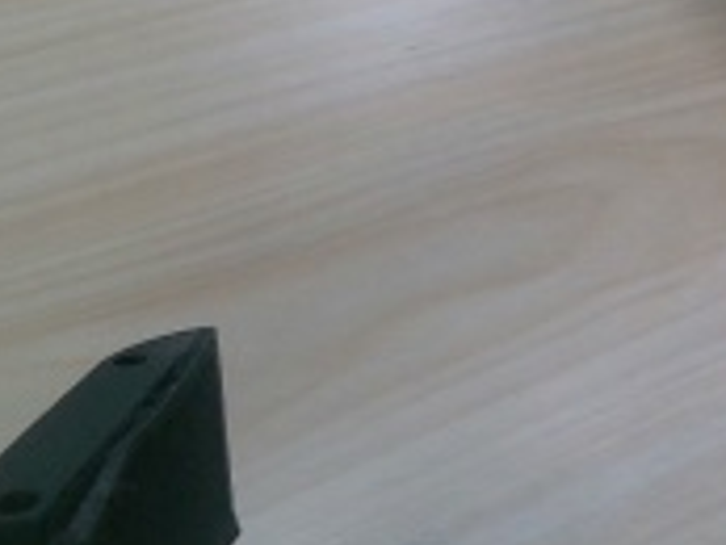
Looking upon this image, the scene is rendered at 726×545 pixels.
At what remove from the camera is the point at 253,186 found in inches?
6.78

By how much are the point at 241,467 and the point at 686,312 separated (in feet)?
0.26

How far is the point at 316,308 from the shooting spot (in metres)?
0.16

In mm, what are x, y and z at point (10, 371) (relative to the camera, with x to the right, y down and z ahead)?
(-56, 16, 152)

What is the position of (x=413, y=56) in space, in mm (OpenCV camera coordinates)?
(11, -45, 191)

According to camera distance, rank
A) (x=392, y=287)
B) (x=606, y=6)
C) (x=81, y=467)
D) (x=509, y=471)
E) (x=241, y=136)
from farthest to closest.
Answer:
(x=606, y=6) → (x=241, y=136) → (x=392, y=287) → (x=509, y=471) → (x=81, y=467)

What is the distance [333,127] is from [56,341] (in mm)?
65

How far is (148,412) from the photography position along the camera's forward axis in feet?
0.26

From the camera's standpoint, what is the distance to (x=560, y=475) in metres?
0.14

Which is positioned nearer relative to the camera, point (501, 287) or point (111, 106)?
point (501, 287)

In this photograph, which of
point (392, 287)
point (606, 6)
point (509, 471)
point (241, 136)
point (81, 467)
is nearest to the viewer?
point (81, 467)

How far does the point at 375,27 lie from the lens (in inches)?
7.75

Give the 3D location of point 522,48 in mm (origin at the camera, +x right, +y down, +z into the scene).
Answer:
(34, -47, 193)

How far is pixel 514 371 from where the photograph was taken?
0.488 feet

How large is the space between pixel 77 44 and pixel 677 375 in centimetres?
13.5

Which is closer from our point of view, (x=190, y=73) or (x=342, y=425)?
(x=342, y=425)

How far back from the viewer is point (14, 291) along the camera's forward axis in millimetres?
161

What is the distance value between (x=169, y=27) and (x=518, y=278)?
0.304 feet

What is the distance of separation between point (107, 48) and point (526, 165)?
8.8cm

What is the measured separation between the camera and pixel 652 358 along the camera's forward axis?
5.88 inches

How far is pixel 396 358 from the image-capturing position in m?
0.15

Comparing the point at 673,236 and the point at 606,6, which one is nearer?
the point at 673,236
